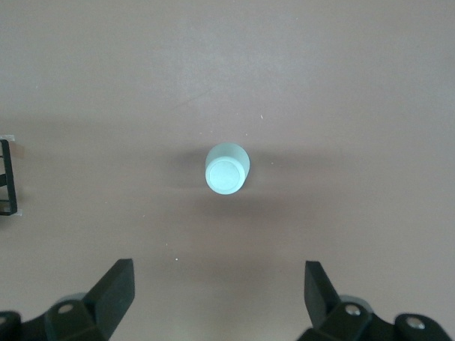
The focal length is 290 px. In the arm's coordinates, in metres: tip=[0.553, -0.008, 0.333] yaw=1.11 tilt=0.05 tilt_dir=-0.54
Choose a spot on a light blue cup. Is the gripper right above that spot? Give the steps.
Light blue cup: at (227, 164)
Where the gripper would land: (233, 175)
Gap right in the picture ≈ -0.007 m
Gap up in the picture ≈ 0.017 m
Picture right, in the arm's axes = (cos(yaw), sin(yaw)) = (cos(1.11), sin(1.11)) = (0.445, 0.896)
Picture up, in the arm's axes = (-sin(yaw), cos(yaw)) = (-0.896, 0.445)
Move = gap right × picture right + gap up × picture up = -0.007 × (0.445, 0.896) + 0.017 × (-0.896, 0.445) = (-0.018, 0.001) m
Target = tip + move = (0.553, -0.008) + (-0.018, 0.001) = (0.535, -0.007) m
Length of the move = √((-0.018)² + 0.001²) = 0.018 m
Lined up (within 0.02 m)? 0.018 < 0.02, so yes
